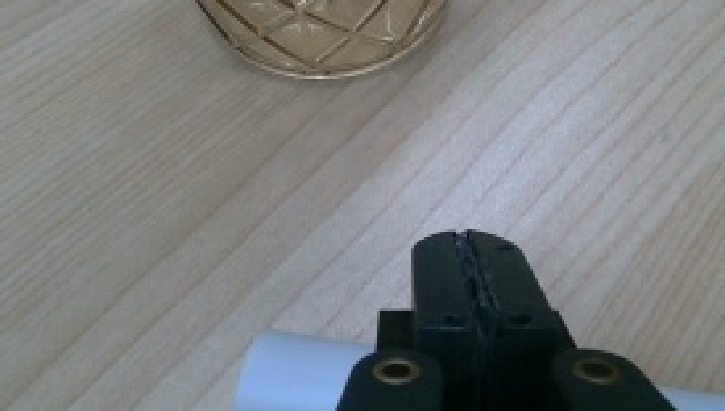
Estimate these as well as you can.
Straight-line distance, the toothbrush at (291, 393) to the point at (254, 185): 6.3cm.
Looking through the camera, the toothbrush at (291, 393) is about 9.2cm away.
Of the point at (531, 59) and the point at (578, 391), the one with the larger depth is the point at (531, 59).
In this image, the depth of the point at (183, 264) is roughly 13.6cm.
The point at (254, 185) lies at roughly 14.3cm from the camera.
The point at (452, 75) appears at a camera distance of 15.0cm.
